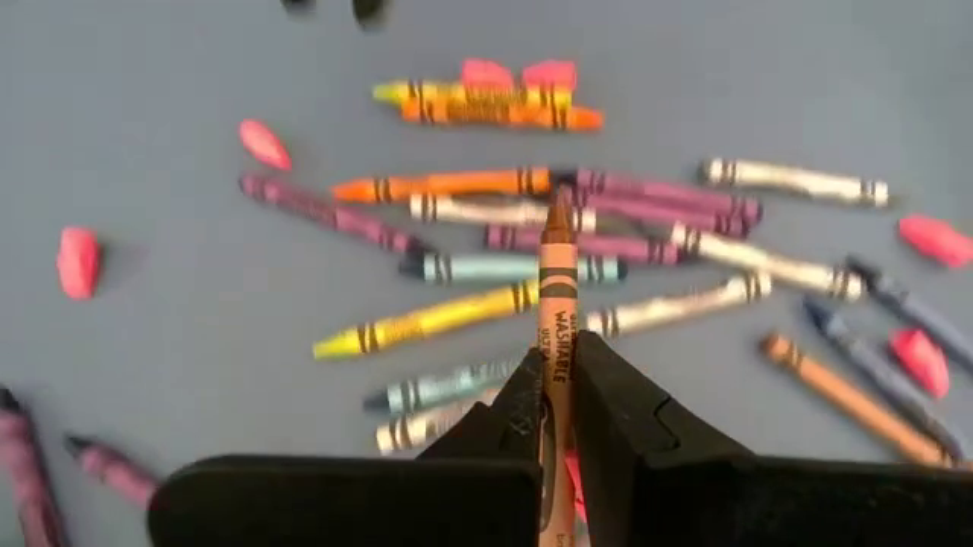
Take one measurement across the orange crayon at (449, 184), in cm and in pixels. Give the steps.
Actual size: about 9.4 cm
Edge pixels: (332, 191), (552, 178)
Apparent size = sqrt((552 - 332)^2 + (191 - 178)^2) = 220 px
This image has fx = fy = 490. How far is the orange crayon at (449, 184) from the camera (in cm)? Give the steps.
Distance = focal length * actual size / apparent size = 490 * 9.4 / 220 = 20.9 cm
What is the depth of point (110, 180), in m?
0.214
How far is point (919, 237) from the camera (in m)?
0.206
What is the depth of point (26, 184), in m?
0.212
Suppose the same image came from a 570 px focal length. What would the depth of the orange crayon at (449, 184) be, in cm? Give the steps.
Distance = focal length * actual size / apparent size = 570 * 9.4 / 220 = 24.4 cm
